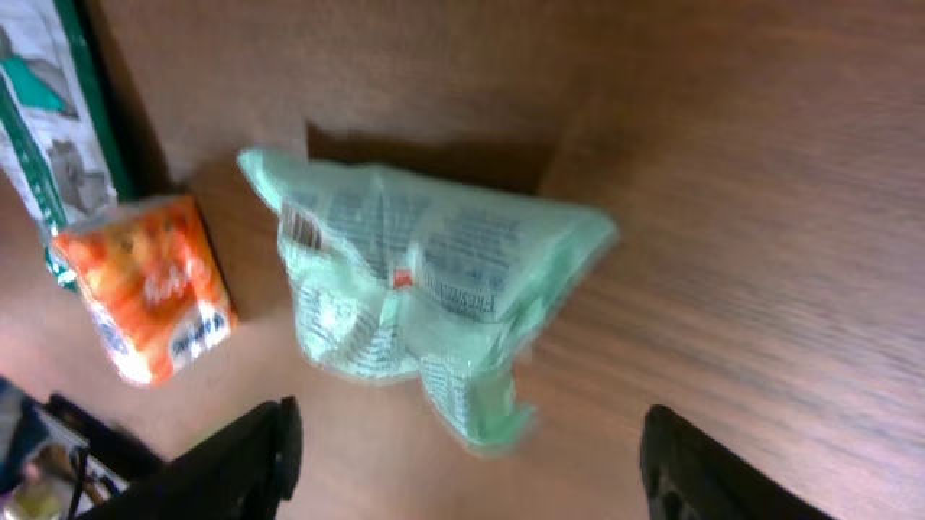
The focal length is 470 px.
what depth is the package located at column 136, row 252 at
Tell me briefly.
Measured from the camera, the package located at column 136, row 252 is 18.9cm away.
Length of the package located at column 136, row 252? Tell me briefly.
Physically, the package located at column 136, row 252 is about 7.6cm in length.
